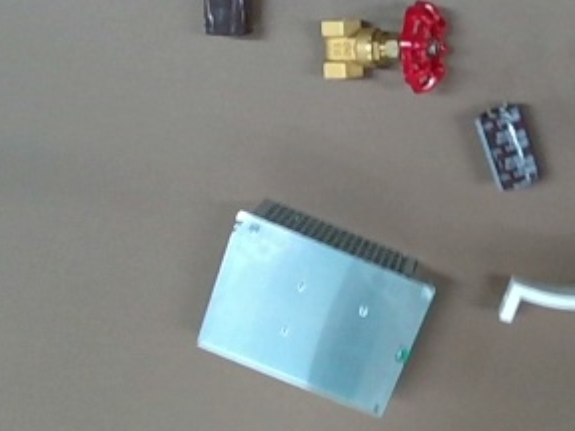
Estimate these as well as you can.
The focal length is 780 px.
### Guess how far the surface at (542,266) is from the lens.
484 millimetres.

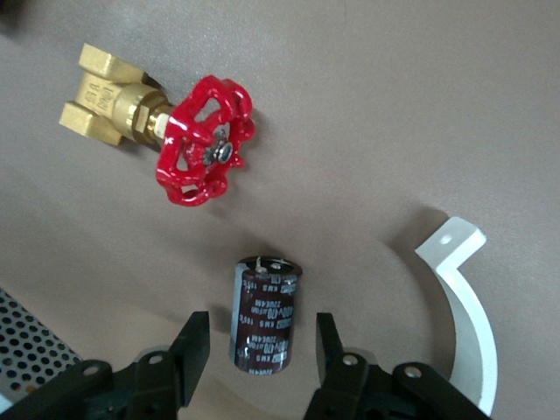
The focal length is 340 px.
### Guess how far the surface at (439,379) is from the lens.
104 millimetres.

